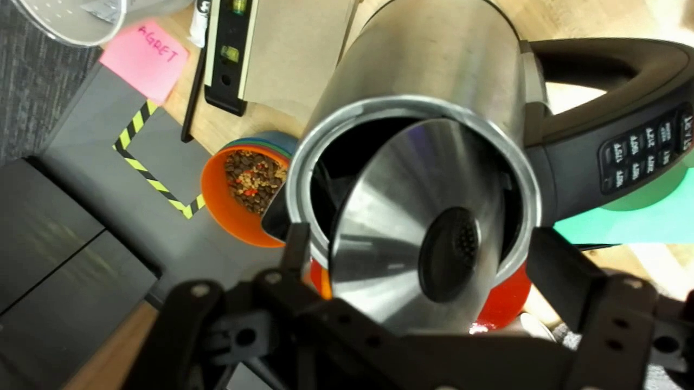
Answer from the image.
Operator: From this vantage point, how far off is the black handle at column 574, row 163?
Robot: Looks like 164 millimeters.
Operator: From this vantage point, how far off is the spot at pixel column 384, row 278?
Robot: Looks like 140 millimeters.
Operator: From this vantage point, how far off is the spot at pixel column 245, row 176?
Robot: Looks like 431 millimeters.
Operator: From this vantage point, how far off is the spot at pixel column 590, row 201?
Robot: Looks like 171 millimeters.
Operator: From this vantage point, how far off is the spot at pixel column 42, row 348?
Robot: Looks like 1924 millimeters.
